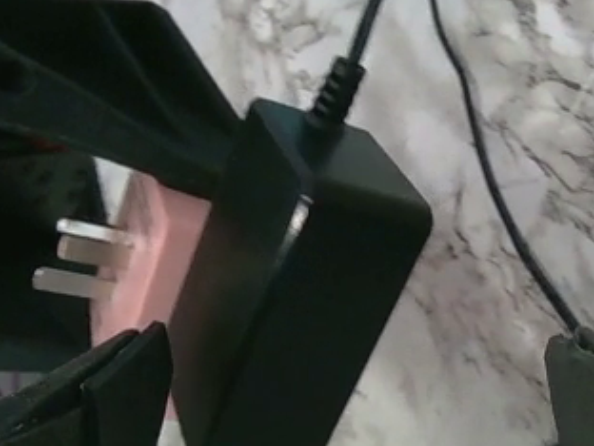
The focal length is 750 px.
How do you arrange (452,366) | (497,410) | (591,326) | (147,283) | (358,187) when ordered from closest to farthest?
(358,187) < (147,283) < (591,326) < (497,410) < (452,366)

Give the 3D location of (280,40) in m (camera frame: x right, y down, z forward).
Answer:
(-0.008, -0.095, 0.400)

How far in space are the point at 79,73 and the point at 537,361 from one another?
0.164 m

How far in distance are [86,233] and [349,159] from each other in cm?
9.1

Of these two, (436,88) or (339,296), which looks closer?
(339,296)

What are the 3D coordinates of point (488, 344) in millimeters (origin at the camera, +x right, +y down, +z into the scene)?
(67, 42, 255)

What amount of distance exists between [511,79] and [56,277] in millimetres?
168

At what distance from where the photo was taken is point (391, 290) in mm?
145

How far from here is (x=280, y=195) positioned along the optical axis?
14.2 centimetres

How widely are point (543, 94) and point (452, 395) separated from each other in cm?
11.2

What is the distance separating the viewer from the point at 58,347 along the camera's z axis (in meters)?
0.227

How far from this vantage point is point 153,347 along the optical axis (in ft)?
0.468

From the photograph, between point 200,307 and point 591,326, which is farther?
point 591,326

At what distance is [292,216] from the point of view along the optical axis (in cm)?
13.6

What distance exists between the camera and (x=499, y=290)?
0.838 feet

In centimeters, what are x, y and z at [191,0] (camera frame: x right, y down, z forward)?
(-6.6, -14.2, 49.5)

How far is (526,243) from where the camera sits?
0.250m

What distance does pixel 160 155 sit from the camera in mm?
196

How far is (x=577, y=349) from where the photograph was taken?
0.122 metres

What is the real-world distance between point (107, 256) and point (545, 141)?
0.147 m

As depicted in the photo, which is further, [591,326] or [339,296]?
[591,326]

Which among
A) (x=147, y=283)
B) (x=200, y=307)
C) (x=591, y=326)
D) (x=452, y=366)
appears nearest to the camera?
(x=200, y=307)

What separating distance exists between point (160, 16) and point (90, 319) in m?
0.095
